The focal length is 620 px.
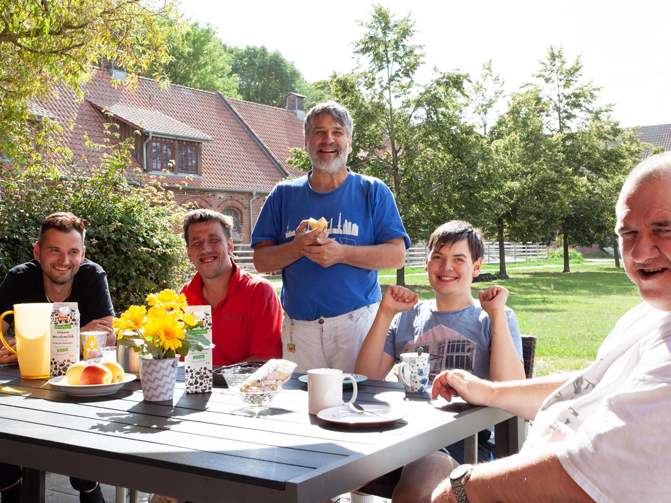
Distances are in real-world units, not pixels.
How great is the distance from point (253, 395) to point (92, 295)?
74.0 inches

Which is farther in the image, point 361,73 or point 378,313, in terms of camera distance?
point 361,73

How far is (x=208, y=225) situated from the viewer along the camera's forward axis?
11.0ft

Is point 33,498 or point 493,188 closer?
point 33,498

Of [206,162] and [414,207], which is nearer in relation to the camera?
[414,207]

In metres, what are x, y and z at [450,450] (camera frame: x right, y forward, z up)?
(0.44, 2.38, -0.76)

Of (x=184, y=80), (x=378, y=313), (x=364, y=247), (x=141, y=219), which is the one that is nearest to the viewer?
(x=378, y=313)

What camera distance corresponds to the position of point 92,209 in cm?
615

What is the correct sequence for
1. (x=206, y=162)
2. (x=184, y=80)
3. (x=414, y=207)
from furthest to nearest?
(x=184, y=80), (x=206, y=162), (x=414, y=207)

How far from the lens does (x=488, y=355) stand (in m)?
2.67

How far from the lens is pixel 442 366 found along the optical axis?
107 inches

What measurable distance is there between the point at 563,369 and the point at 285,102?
40865 millimetres

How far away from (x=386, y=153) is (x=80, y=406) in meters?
17.8

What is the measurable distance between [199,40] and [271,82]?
10609mm

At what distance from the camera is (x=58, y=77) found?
25.0 feet

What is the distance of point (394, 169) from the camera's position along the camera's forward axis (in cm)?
1895

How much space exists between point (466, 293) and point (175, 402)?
4.55 ft

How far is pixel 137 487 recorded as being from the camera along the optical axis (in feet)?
4.88

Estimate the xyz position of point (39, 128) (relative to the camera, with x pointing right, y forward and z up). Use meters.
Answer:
(-3.79, 8.02, 1.58)

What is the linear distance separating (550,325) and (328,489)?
31.6 ft

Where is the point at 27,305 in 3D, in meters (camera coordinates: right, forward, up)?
(-1.24, 2.52, -0.22)

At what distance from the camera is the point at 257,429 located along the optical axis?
179 centimetres

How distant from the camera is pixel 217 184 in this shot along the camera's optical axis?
24102 mm
